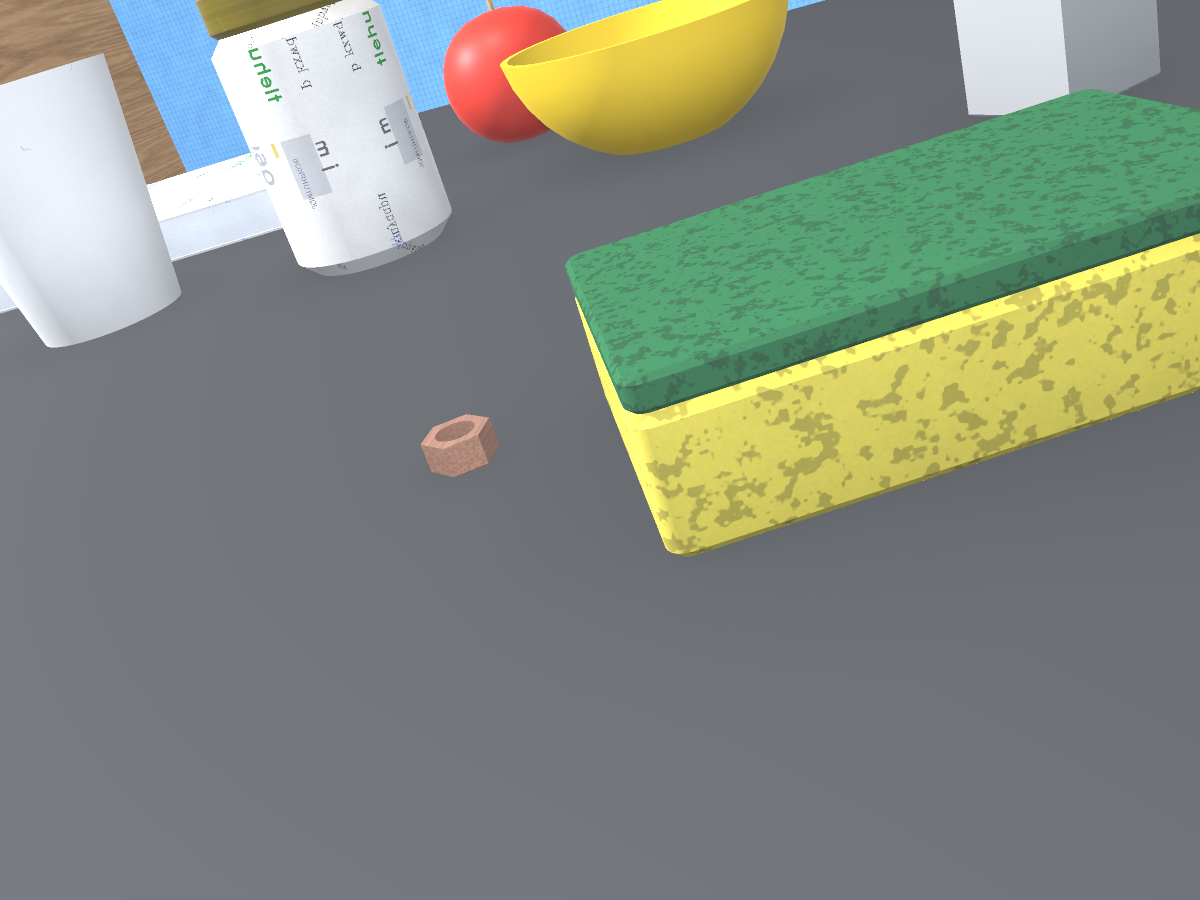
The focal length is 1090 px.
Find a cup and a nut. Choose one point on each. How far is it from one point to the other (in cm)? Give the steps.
Cup: pixel (76, 208), depth ≈ 40.1 cm
Nut: pixel (460, 445), depth ≈ 21.5 cm
Difference across the image ≈ 18.7 cm
Depth difference = 40.1 - 21.5 = 18.6 cm
Total distance = sqrt(difference across the image^2 + depth difference^2) = sqrt(18.7^2 + 18.6^2) = 26.4 cm
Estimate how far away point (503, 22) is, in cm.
50.2
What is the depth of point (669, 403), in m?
0.155
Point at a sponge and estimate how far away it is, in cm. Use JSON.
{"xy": [902, 315], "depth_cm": 15.4}
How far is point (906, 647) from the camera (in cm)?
13.6
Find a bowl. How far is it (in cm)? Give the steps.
Location: (650, 72)
Edges: (535, 114), (781, 36)
Size in pixels = sqrt((781 - 535)^2 + (114 - 36)^2) = 258 px
True size ≈ 9.8 cm
Distance from the camera = focal length * true size / size in pixels = 1090 * 9.8 / 258 = 41.4 cm
